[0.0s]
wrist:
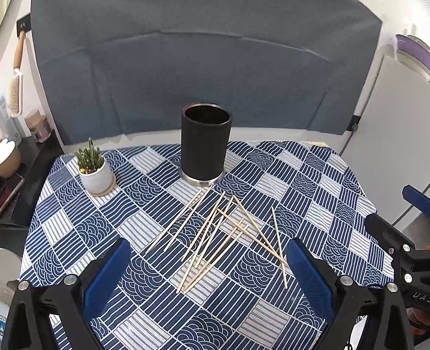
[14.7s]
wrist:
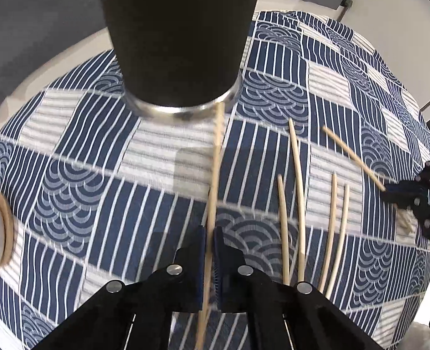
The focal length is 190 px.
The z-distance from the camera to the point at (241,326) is 4.2 inches.
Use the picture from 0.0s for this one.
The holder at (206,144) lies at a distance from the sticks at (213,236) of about 7.2 inches.
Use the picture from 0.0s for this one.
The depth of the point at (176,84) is 19.3 inches.
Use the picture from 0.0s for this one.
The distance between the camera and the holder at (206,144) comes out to 15.0 inches.
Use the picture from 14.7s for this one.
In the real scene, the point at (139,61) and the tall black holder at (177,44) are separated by 1.2 inches, point to point.
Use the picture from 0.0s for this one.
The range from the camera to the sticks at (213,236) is 14.4 inches.
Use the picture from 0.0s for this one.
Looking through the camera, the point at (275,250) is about 14.1 inches away.
